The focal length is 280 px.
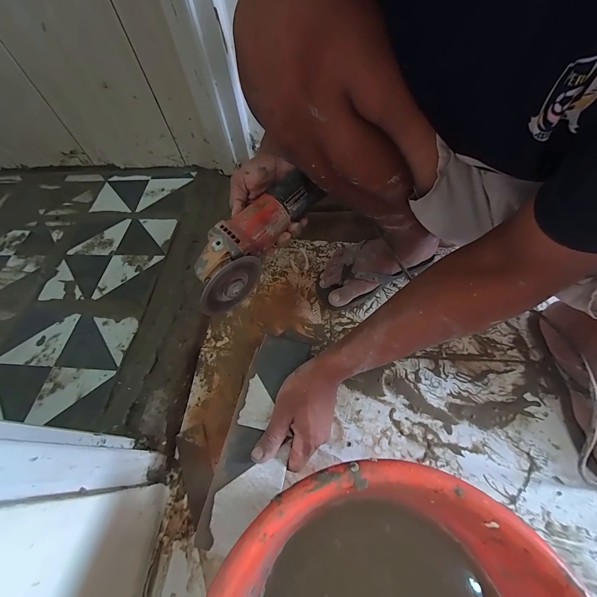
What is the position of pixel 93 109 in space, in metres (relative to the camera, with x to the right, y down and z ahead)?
(-0.464, -0.428, 0.633)

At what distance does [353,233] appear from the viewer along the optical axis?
60.9cm

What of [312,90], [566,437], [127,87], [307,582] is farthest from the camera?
[127,87]

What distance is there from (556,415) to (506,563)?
0.931 feet

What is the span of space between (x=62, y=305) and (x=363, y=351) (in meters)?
0.59

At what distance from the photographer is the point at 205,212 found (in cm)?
66.9

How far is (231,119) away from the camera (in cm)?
60.5

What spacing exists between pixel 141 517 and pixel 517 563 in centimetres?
37.1

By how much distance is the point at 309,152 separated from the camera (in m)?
0.29

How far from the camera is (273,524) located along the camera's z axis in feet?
0.69

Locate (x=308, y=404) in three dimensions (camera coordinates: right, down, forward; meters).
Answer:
(0.011, 0.123, 0.324)

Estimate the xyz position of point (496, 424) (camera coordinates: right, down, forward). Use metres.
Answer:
(0.288, 0.184, 0.408)

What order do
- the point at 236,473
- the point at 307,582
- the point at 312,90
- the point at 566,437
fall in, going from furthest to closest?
the point at 566,437 → the point at 236,473 → the point at 307,582 → the point at 312,90

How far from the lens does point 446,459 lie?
0.39m

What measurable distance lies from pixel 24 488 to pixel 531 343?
64.8 cm

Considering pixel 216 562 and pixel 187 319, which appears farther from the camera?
pixel 187 319

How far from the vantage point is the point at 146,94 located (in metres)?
0.59

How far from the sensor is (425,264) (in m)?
0.55

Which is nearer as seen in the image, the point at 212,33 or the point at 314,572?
the point at 314,572

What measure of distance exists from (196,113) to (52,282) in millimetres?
484

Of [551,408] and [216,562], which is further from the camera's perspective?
[551,408]

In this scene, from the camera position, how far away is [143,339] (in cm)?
50.3

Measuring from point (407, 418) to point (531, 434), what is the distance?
0.17 meters
